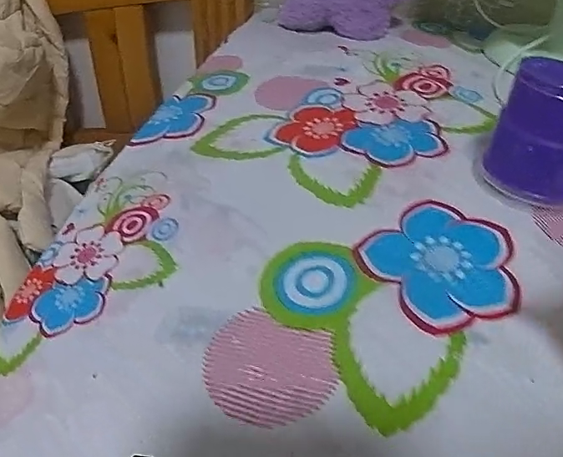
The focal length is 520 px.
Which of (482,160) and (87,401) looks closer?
(87,401)

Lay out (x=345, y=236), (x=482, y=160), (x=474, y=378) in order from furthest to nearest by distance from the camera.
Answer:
(x=482, y=160) > (x=345, y=236) > (x=474, y=378)

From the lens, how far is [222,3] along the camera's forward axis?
59.0cm

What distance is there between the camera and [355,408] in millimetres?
192

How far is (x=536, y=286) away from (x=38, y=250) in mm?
437

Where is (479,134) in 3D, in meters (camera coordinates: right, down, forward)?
(0.144, -0.074, 0.360)

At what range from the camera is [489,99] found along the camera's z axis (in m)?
0.409

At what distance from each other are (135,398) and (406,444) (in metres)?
0.112

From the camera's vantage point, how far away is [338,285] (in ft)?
0.802

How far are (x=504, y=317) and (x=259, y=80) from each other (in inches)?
11.81

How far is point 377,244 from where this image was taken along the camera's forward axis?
26.6 centimetres

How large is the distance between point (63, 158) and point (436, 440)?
0.610 metres

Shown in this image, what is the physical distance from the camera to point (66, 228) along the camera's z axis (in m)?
0.291

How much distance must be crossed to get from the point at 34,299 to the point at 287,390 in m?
0.146

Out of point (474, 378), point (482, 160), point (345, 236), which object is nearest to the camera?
point (474, 378)

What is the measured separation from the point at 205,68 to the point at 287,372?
1.114 ft

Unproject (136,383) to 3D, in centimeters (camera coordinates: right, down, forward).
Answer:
(-6.4, 6.3, 20.7)

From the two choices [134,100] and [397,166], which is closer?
[397,166]

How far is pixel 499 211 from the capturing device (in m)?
0.286

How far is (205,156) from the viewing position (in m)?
0.341

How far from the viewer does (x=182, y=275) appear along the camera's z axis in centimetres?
25.5

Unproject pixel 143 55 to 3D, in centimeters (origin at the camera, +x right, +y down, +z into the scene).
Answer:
(-19.6, -24.0, 66.6)

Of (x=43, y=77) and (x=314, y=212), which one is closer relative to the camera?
(x=314, y=212)
